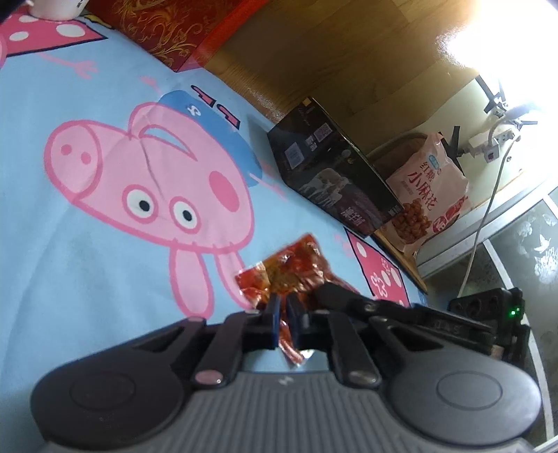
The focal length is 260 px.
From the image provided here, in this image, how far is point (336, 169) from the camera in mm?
286

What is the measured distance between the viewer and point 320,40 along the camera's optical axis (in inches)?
12.85

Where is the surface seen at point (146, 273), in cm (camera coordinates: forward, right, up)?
(11.2, -6.7, -1.6)

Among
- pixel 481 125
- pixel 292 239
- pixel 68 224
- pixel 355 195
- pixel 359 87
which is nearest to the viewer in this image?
pixel 68 224

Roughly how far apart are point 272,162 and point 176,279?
21.2 cm

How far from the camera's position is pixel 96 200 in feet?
0.346

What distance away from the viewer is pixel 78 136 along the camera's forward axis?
0.108m

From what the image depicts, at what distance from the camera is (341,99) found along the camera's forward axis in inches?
16.18

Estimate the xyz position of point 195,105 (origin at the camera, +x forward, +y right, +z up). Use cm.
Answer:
(23.1, -9.3, 13.9)

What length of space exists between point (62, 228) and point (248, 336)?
0.312ft

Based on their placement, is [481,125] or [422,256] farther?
[422,256]

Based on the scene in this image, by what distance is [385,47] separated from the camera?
325 mm

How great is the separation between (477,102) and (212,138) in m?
0.574

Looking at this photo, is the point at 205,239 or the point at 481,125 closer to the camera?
the point at 205,239

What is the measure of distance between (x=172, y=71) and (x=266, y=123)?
0.577 ft

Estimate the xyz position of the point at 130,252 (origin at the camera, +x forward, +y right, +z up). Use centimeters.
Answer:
(11.0, -7.5, -0.6)

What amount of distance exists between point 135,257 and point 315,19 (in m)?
0.419

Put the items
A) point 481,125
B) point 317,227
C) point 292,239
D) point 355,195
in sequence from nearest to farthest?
point 292,239 < point 317,227 < point 355,195 < point 481,125

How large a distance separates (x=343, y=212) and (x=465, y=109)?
1.349ft

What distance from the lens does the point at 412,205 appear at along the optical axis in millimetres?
489

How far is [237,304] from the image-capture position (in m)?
0.146

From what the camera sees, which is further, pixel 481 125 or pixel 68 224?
pixel 481 125

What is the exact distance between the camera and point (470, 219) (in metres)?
0.656
